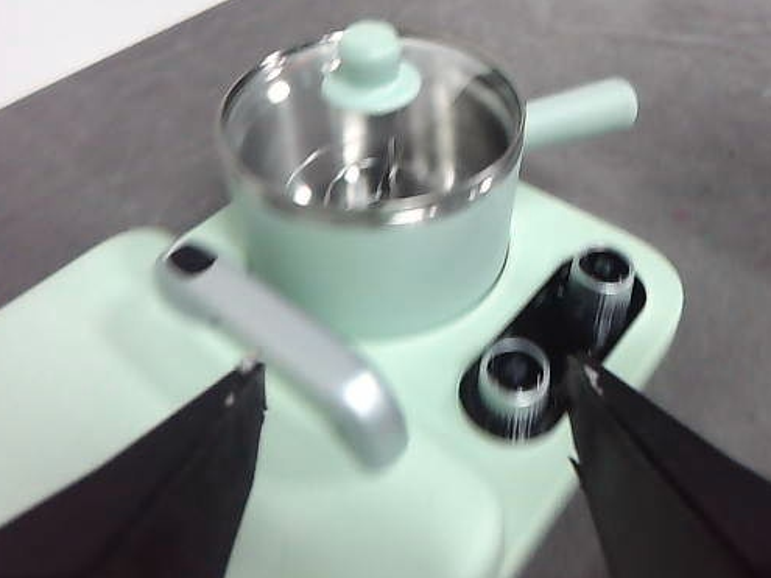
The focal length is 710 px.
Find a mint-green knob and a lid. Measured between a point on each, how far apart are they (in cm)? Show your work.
Mint-green knob: at (371, 80), depth ≈ 33.8 cm
Lid: at (444, 111), depth ≈ 41.9 cm
Offset in the image plane ≈ 3.8 cm
Depth offset = 41.9 - 33.8 = 8.1 cm
Straight-line distance = √(offset in the image plane² + depth offset²) = √(3.8² + 8.1²) = 8.9 cm
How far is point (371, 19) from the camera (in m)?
0.73
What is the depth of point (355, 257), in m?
0.33
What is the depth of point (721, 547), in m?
0.07
